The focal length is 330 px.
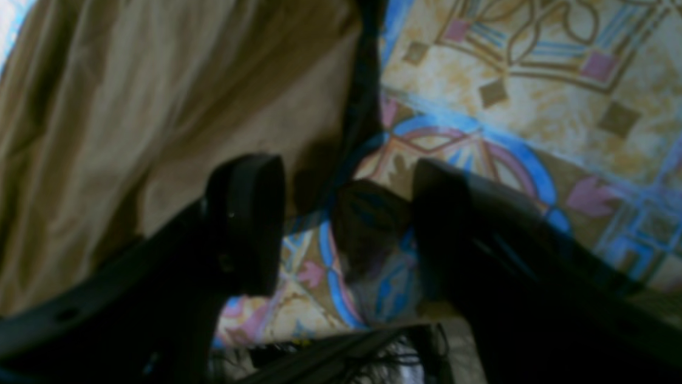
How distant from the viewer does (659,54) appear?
0.082m

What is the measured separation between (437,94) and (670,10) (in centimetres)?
5.9

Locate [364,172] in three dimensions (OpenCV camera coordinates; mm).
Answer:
(8, -7, 116)

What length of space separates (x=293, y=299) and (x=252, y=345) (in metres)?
0.039

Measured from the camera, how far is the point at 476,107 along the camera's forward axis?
0.345 ft

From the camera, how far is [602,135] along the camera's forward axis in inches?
3.46

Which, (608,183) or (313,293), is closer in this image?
(608,183)

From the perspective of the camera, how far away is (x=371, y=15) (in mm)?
124

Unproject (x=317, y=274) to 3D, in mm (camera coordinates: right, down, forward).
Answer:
(-10, 35, 139)

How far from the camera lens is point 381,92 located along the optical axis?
12.3 centimetres

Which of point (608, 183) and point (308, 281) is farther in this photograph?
point (308, 281)

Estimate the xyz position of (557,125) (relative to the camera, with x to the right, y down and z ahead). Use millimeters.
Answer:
(61, -19, 93)

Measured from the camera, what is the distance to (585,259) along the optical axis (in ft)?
0.286

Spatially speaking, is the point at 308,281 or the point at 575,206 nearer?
the point at 575,206

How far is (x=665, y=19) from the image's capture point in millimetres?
82

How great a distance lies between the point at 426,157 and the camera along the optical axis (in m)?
0.114

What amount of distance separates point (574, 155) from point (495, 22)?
0.046 metres

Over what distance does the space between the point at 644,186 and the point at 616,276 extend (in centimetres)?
2.4

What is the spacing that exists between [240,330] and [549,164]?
150mm

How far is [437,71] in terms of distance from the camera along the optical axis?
11.2cm

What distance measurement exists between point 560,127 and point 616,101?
1.4 cm
